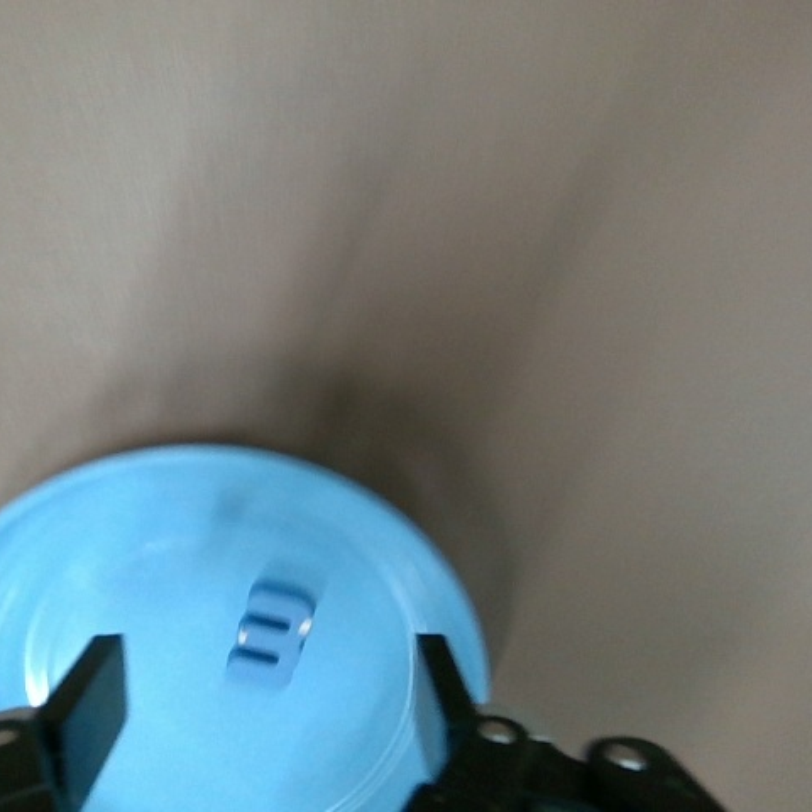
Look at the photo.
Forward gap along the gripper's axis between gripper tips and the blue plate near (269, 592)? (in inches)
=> 2.5 inches
